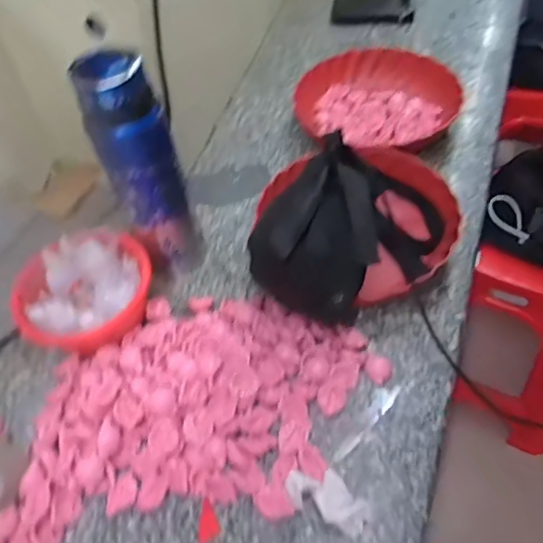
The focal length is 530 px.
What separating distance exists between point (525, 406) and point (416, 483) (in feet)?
2.382

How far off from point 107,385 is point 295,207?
10.57 inches

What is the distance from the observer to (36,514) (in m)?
0.485

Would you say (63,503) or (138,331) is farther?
(138,331)

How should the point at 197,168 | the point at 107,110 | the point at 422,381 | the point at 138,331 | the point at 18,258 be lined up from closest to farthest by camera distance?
the point at 107,110
the point at 422,381
the point at 138,331
the point at 18,258
the point at 197,168

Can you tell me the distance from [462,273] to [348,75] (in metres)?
0.429

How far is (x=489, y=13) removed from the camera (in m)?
0.984

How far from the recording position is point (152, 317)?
624 mm

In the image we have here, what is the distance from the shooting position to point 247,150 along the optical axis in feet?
2.663

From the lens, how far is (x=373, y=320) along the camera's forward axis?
608 mm

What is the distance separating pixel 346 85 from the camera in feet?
2.831

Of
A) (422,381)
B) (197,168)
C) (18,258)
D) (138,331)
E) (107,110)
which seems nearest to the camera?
(107,110)

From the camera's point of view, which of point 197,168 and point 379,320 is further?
point 197,168

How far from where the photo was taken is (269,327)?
1.898 feet

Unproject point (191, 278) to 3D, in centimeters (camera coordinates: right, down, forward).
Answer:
(-10.2, 0.9, 68.0)

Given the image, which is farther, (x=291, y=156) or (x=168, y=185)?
(x=291, y=156)

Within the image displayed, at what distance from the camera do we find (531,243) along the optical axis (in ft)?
3.082

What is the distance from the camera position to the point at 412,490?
49.2cm

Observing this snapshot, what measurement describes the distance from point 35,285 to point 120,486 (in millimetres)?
254

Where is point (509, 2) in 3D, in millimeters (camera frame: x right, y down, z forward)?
(467, -527, 1021)

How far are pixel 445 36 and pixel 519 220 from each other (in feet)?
1.182

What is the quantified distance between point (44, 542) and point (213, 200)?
0.454 metres

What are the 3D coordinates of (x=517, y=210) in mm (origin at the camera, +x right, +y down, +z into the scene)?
(451, -112, 960)
